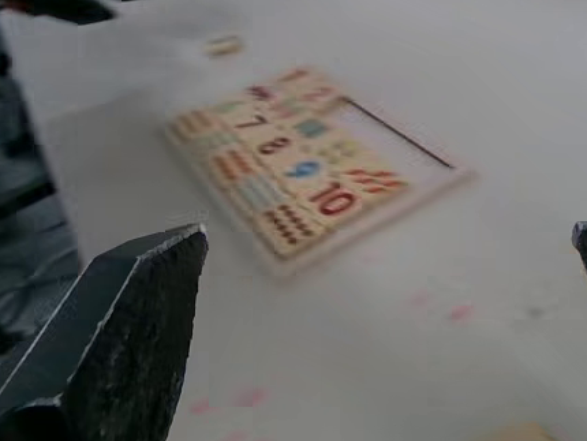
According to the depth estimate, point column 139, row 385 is 0.072 m from the camera.
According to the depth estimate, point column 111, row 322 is 0.066 m from the camera.
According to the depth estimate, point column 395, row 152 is 0.320 m from the camera.
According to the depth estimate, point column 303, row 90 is 0.395 m from the camera.
